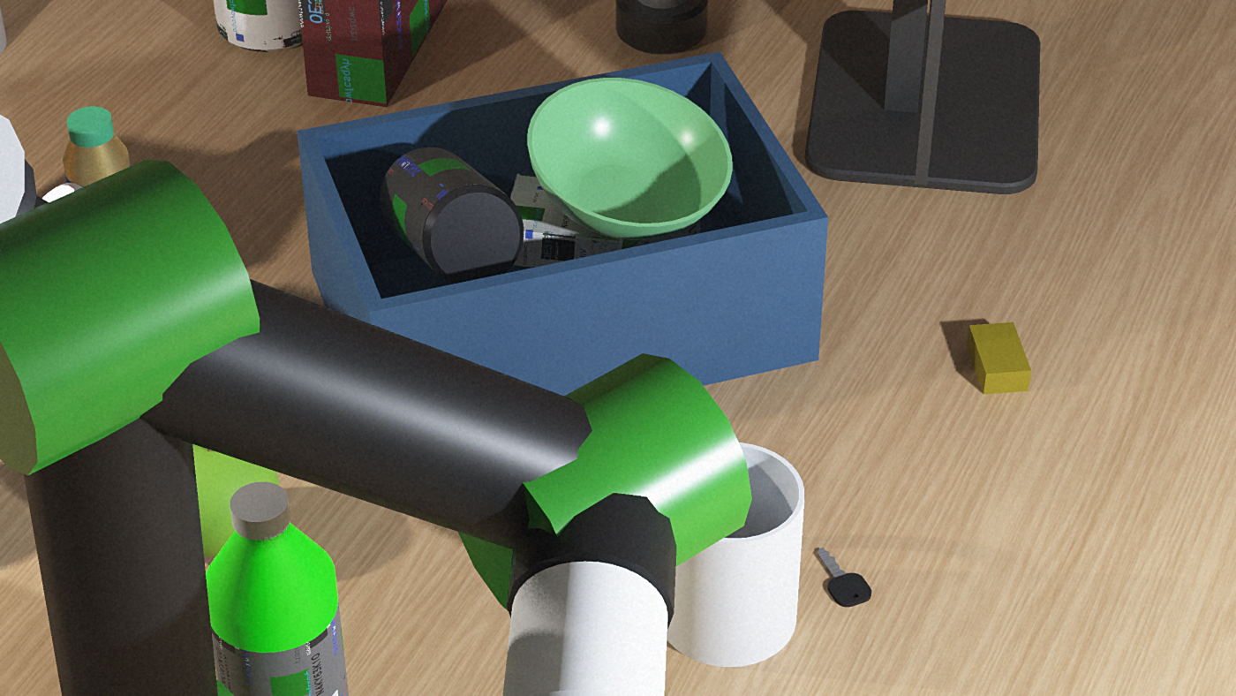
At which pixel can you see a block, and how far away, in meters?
(998, 358), 1.603 meters

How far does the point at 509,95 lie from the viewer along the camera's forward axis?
1655 millimetres

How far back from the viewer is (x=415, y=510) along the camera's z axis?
3.413 feet

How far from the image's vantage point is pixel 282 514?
49.21 inches

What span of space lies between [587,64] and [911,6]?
0.270m

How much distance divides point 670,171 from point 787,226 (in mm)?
117

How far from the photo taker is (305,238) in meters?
1.731

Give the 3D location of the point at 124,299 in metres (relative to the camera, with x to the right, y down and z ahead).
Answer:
(-0.189, -0.018, 0.933)

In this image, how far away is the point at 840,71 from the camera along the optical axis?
6.143 feet

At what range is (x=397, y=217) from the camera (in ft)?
5.181

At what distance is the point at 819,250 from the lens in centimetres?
156.7

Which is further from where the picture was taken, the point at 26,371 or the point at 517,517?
the point at 517,517

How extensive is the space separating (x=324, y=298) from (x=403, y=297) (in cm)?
19.0

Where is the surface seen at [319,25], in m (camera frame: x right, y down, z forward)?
(-0.223, -0.241, 1.820)

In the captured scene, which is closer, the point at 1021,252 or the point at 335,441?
the point at 335,441

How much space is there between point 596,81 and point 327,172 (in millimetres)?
188

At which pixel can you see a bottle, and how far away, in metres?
(274, 604), 1.264 metres

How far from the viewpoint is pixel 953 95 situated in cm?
184.8

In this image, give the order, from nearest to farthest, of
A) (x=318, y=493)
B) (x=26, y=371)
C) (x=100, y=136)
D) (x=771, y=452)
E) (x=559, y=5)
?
(x=26, y=371), (x=771, y=452), (x=318, y=493), (x=100, y=136), (x=559, y=5)
